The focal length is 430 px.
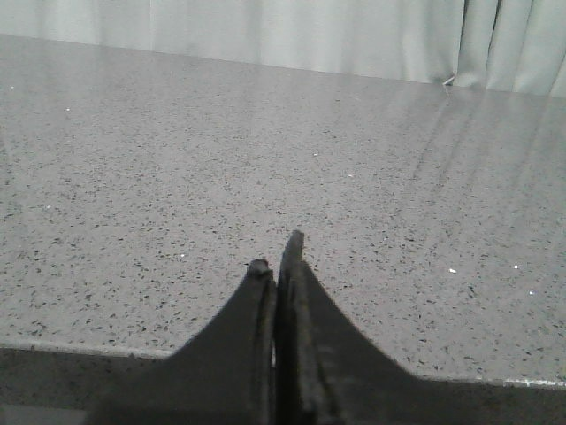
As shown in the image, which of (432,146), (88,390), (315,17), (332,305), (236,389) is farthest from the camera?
(315,17)

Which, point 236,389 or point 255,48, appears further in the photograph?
point 255,48

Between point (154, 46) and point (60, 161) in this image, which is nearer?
point (60, 161)

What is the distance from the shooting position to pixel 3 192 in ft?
0.95

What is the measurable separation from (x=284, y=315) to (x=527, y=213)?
308mm

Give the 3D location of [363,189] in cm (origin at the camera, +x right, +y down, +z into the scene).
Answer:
(6.5, -0.2, 35.1)

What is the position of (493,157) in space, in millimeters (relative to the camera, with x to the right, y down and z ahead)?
(219, -37, 457)

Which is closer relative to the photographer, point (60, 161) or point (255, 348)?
point (255, 348)

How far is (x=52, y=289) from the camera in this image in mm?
213

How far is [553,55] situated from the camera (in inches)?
29.62

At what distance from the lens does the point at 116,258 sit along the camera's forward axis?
0.786 feet

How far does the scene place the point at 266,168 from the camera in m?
0.37

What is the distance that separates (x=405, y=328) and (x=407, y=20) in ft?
2.11

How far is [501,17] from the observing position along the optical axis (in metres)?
0.72

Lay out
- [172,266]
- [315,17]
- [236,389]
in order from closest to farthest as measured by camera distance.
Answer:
[236,389], [172,266], [315,17]

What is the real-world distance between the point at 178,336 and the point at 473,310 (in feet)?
0.50

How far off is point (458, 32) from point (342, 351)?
77.0 cm

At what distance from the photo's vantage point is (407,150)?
44.5 centimetres

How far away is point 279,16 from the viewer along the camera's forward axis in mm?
734

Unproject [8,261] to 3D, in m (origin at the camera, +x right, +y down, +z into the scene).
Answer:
(-0.144, 0.036, 0.229)

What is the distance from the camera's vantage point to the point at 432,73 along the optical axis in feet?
2.53

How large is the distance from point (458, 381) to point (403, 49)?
665 mm

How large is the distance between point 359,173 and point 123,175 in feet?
0.64
